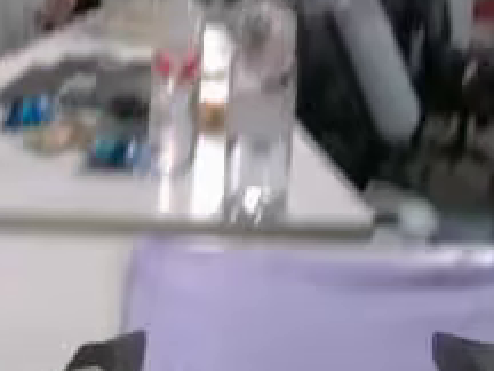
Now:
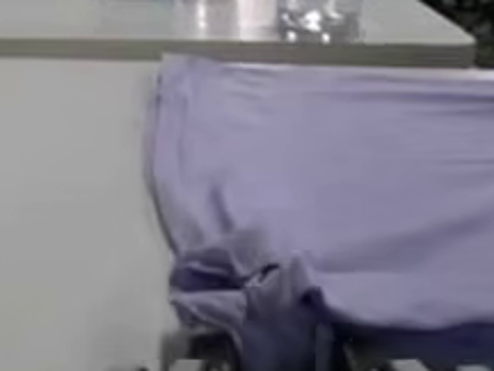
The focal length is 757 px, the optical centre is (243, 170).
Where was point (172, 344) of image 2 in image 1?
out of view
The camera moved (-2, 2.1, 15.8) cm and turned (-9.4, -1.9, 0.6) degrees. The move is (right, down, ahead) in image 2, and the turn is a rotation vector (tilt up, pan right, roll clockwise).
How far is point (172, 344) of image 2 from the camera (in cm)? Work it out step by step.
In image 1: out of view, so can't triangulate
Estimated depth ≈ 25.2 cm
